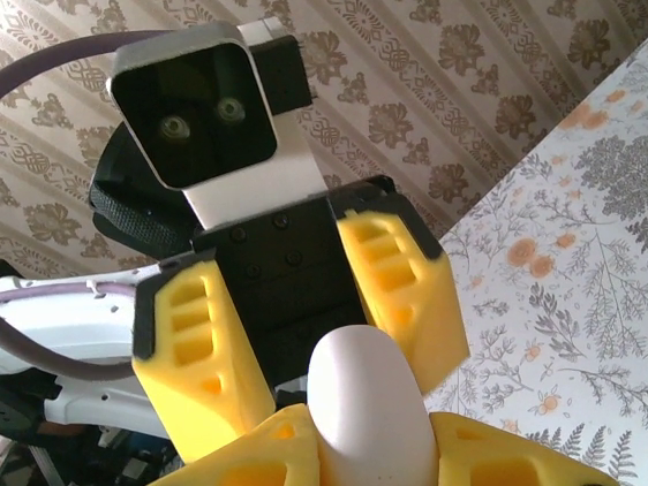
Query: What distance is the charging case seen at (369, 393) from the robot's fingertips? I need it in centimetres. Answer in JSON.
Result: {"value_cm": 2.1}
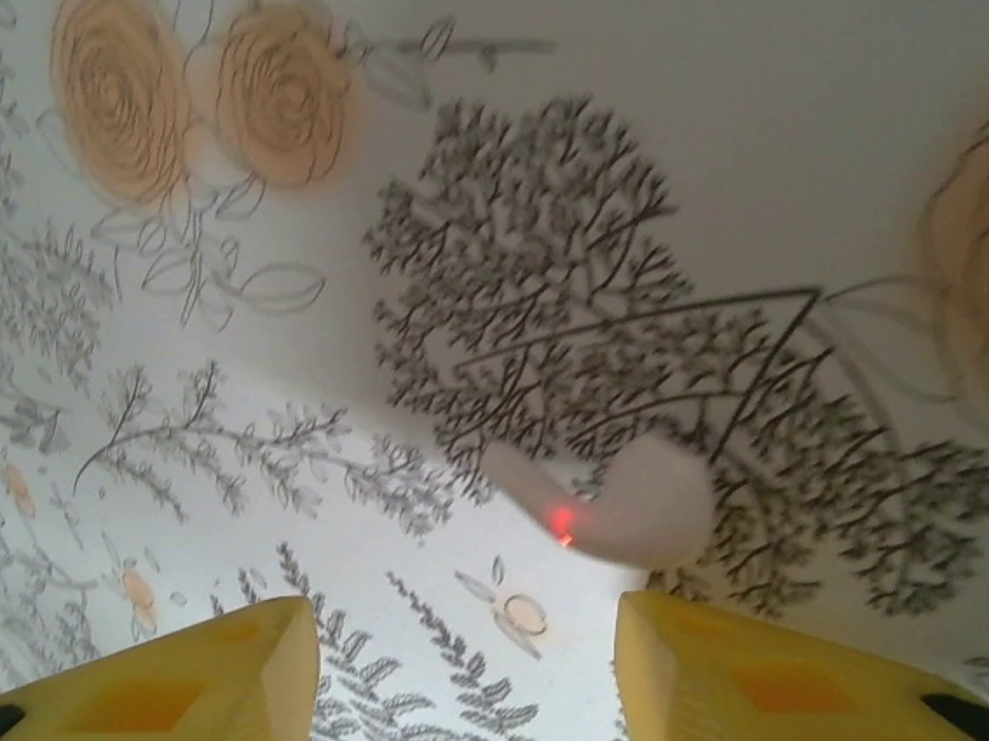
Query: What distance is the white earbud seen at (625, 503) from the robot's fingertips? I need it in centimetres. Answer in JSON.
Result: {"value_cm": 2.8}
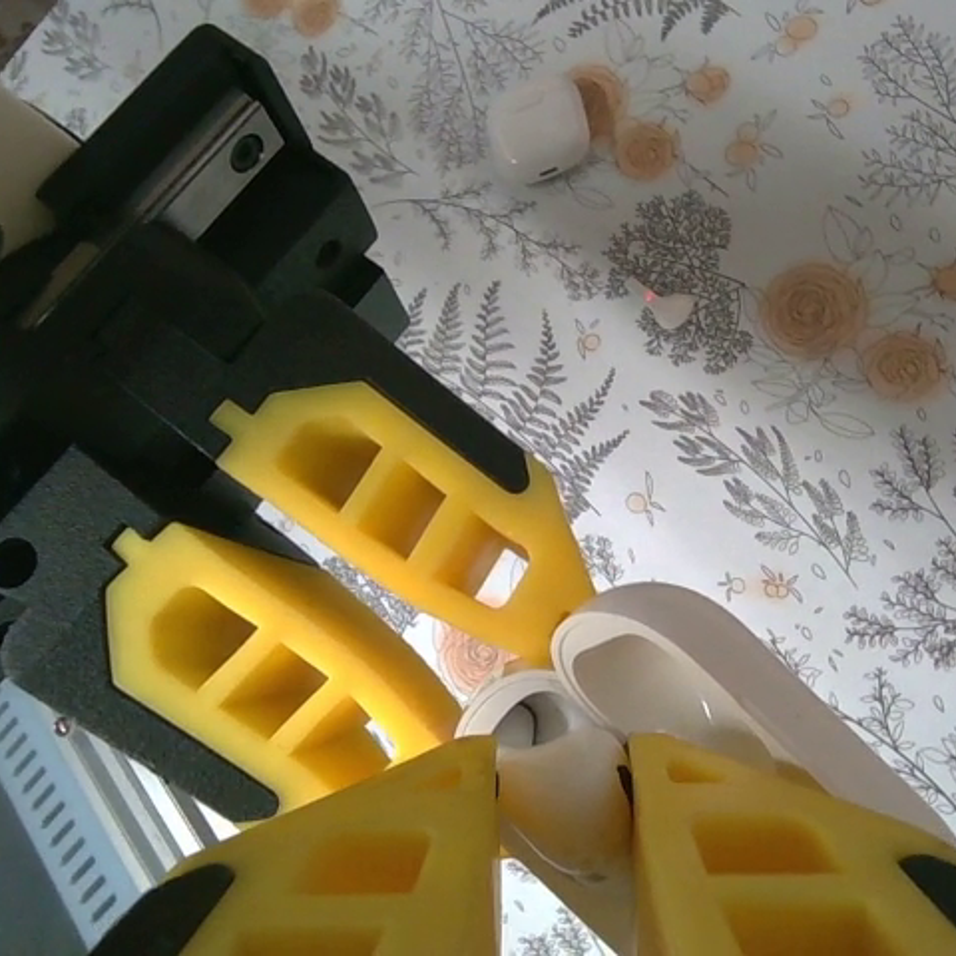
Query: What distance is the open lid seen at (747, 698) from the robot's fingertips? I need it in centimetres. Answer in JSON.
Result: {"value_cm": 2.5}
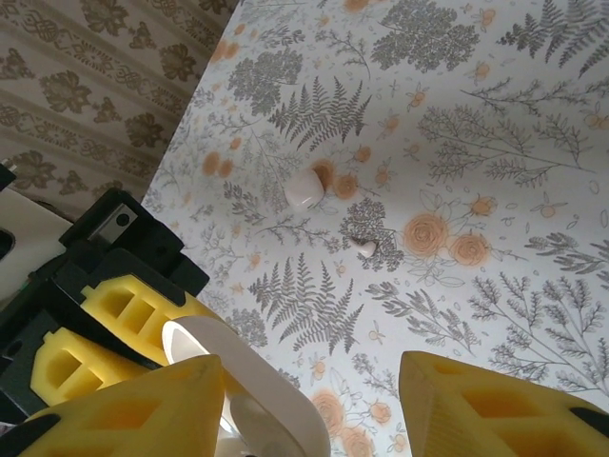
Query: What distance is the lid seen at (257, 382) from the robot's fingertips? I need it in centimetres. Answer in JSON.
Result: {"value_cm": 1.4}
